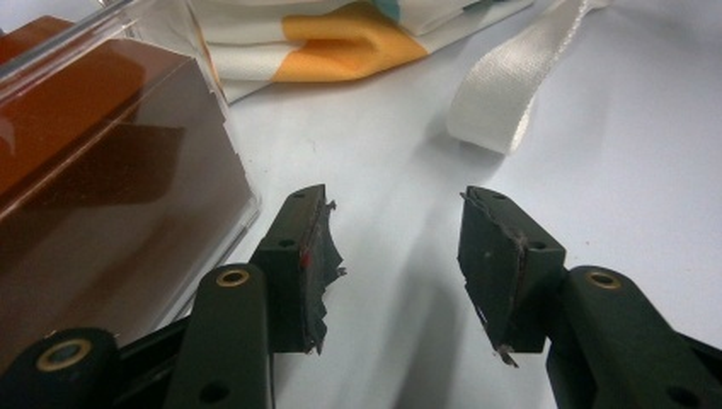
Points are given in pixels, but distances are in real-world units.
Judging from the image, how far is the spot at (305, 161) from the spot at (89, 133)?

3.2 in

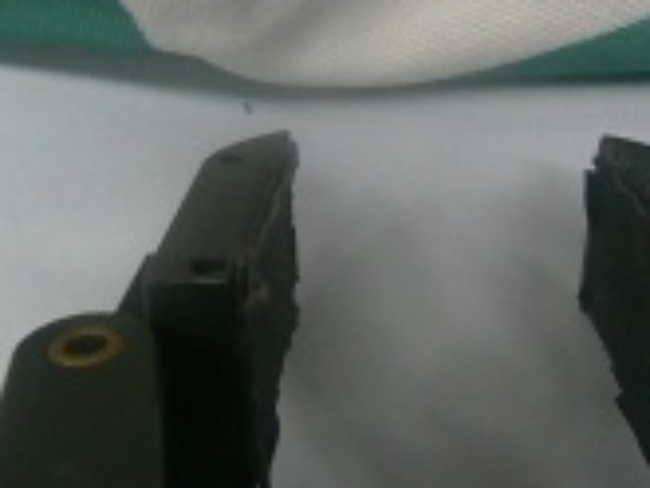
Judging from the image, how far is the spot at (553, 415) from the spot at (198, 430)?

2.0 in

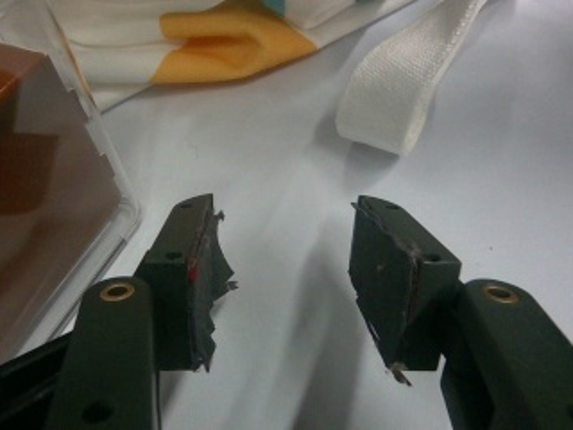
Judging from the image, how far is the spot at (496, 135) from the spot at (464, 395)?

4.8 in

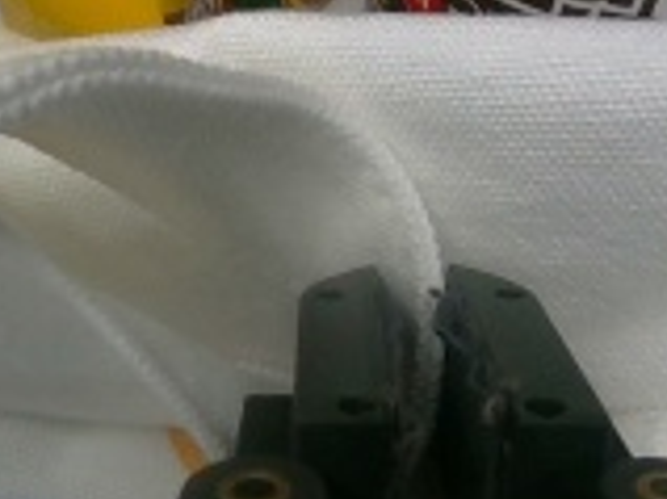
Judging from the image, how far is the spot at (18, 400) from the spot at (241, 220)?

1.8 in

